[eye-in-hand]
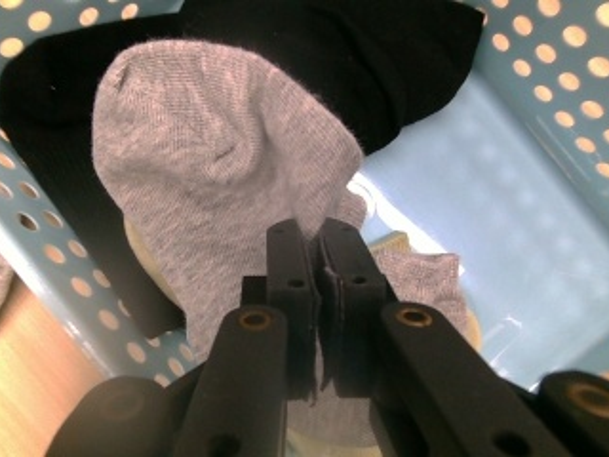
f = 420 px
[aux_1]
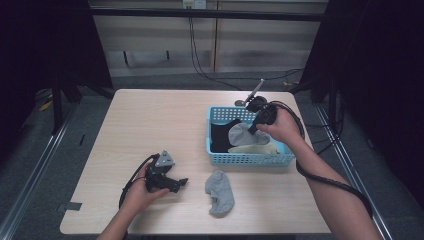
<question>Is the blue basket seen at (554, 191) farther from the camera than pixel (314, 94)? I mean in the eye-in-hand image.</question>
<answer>yes</answer>
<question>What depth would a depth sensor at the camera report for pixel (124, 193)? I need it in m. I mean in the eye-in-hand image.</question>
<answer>0.133</answer>
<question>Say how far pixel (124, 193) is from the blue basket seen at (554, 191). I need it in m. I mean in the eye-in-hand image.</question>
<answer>0.204</answer>
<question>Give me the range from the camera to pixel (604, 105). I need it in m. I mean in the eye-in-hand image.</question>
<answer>0.175</answer>
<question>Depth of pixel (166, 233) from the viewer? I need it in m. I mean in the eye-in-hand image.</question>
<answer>0.140</answer>
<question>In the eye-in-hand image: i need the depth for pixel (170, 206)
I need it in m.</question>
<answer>0.136</answer>
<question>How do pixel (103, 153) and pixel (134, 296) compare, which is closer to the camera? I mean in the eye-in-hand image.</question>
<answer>pixel (103, 153)</answer>
